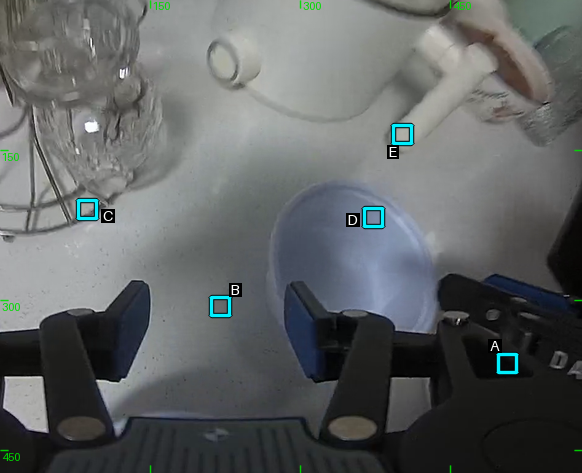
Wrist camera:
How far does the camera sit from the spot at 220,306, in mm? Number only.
279
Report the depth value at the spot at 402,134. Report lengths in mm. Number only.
362
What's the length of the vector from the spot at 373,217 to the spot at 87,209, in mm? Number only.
189
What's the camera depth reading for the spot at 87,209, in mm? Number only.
268
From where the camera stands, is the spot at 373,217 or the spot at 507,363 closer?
spot at 507,363
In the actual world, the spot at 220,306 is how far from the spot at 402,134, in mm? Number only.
201
